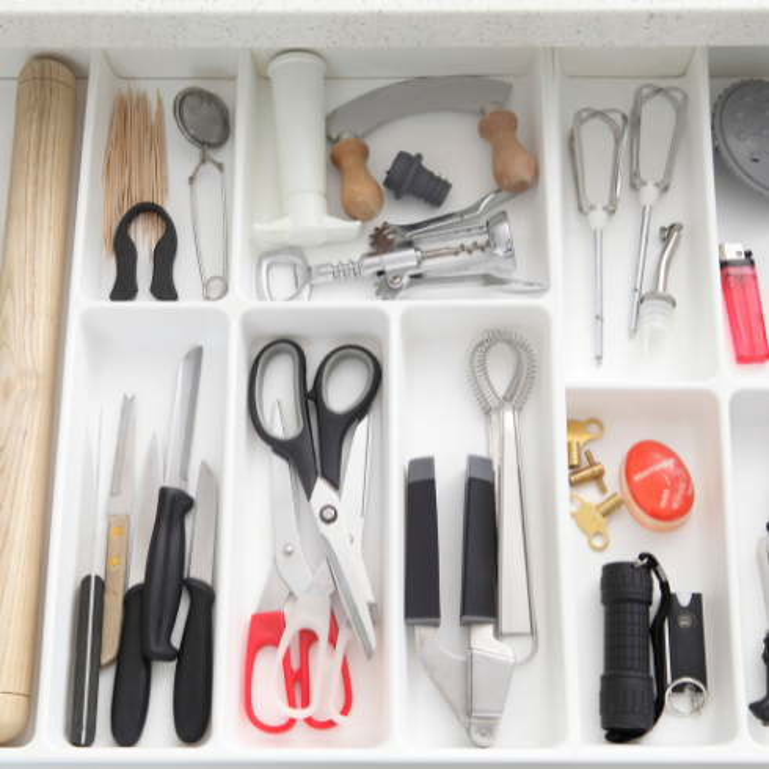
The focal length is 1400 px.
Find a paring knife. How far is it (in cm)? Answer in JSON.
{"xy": [88, 636], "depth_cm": 89.5}
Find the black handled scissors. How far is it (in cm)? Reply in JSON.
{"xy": [330, 471], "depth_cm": 93.1}
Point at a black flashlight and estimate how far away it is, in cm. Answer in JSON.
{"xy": [626, 652], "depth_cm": 88.6}
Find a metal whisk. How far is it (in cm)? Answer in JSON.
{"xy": [509, 474], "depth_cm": 93.0}
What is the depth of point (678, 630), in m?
0.911
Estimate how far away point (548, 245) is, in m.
0.949
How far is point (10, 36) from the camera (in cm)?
83.8
